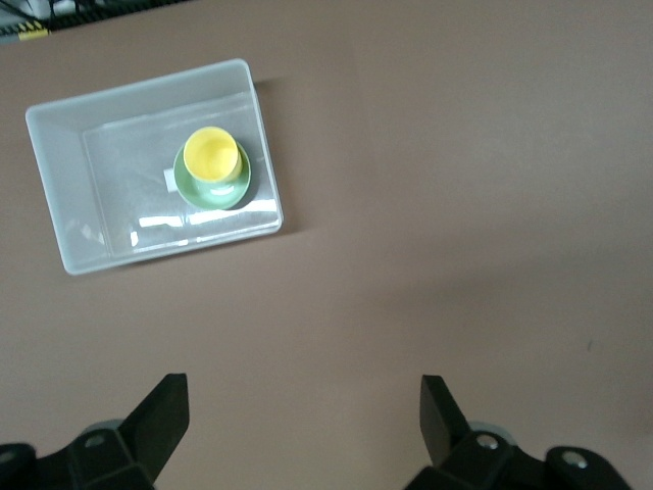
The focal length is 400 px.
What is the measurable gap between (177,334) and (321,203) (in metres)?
0.326

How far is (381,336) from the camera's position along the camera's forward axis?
0.656 metres

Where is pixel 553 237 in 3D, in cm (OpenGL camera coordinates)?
(36.6, 2.0, -64.2)

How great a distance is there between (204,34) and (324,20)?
0.194 metres

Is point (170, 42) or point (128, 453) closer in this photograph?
point (128, 453)

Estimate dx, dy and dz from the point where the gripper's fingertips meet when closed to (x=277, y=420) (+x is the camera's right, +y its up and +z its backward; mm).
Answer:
(-79, -227, -505)

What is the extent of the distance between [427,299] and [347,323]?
0.448ft

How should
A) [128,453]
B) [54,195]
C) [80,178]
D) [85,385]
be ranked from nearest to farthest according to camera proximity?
[128,453], [54,195], [80,178], [85,385]

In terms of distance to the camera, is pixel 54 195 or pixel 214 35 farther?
pixel 214 35

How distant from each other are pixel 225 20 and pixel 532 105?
50.8 centimetres

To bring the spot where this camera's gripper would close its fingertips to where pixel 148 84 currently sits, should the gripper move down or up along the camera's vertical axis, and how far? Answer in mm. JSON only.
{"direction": "up", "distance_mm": 287}

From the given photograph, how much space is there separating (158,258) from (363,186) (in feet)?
1.177

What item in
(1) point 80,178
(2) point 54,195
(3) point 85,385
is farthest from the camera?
(3) point 85,385

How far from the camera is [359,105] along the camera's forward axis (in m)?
0.632

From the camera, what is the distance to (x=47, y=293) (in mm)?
659

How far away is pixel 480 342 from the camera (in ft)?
2.149

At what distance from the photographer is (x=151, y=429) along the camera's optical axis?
0.392ft

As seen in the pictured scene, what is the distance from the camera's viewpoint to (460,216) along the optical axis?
642 millimetres

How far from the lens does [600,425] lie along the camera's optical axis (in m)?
0.662

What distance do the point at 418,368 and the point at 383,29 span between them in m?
0.553

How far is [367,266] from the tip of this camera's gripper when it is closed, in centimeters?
49.1

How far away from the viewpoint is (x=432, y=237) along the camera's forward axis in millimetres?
644

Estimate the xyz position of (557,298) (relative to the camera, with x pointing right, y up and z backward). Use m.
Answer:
(0.376, -0.081, -0.649)

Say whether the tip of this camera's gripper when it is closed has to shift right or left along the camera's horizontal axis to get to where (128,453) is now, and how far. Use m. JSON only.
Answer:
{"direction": "left", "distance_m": 0.042}

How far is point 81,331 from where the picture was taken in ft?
2.173

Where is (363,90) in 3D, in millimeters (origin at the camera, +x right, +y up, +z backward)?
(54, 254, -631)

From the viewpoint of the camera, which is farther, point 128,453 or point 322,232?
point 322,232
